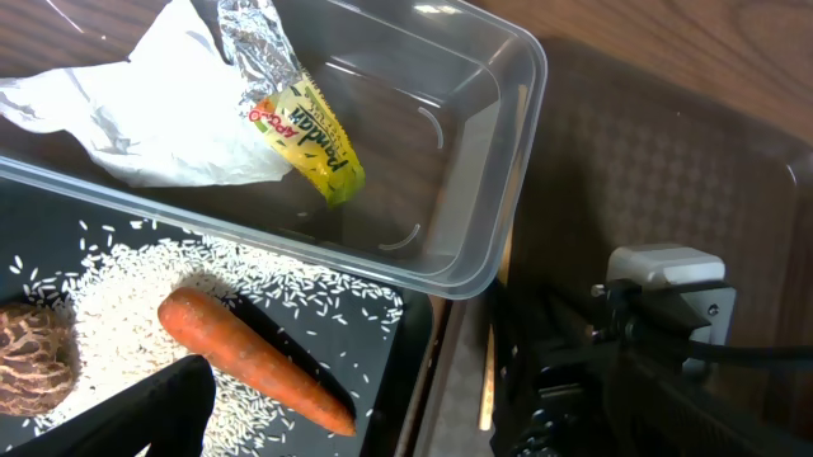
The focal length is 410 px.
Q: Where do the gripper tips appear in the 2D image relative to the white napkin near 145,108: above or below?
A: below
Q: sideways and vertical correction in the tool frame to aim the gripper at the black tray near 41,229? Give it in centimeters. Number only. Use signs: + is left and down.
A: [+20.6, +2.8]
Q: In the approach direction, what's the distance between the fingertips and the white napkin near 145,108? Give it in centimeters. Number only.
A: 16.7
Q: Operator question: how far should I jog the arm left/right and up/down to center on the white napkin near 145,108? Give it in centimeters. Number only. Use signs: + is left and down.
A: [+15.0, -3.2]
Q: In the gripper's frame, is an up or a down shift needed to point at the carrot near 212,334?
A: down
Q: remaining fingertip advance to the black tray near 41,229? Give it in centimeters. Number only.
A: 13.4
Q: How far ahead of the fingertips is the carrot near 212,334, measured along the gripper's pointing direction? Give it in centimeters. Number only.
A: 10.3
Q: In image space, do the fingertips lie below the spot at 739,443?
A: no
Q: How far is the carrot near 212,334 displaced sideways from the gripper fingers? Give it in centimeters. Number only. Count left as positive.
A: +10.6
